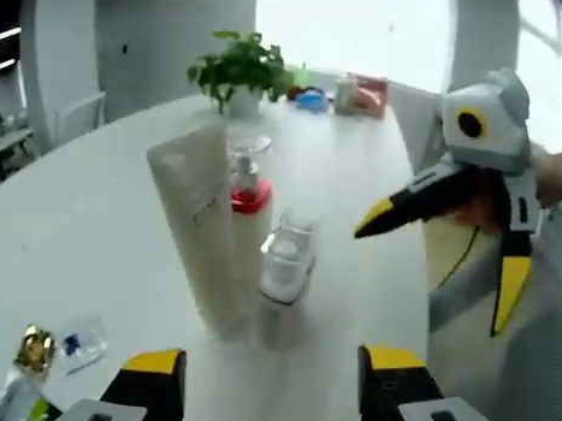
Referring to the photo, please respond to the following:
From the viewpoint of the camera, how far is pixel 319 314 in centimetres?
25.1

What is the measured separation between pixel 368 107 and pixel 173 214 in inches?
51.15

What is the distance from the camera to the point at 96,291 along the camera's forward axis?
24.0 cm

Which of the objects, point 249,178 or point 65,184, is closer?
point 249,178

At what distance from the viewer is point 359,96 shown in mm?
1209

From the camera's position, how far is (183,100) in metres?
1.230

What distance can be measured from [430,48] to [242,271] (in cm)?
247.0

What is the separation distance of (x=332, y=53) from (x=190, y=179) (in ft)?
7.745

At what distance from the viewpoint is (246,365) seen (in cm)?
19.9

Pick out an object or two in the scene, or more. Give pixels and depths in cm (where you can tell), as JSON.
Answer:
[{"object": "gold cap", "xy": [31, 360]}, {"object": "cream upright squeeze tube", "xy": [199, 227], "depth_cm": 14.5}, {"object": "big round white table", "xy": [58, 220], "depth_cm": 34.2}]

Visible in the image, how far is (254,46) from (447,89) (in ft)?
6.125

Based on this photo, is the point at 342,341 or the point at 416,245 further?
the point at 416,245

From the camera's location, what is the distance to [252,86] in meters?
0.802

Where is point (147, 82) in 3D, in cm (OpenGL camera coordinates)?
(-156.5, 158.2, -249.7)

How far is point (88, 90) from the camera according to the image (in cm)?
199.9

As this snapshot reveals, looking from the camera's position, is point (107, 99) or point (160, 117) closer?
point (160, 117)

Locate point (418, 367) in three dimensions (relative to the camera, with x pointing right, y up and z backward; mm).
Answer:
(52, -56, -71)

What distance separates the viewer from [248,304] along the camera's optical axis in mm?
235
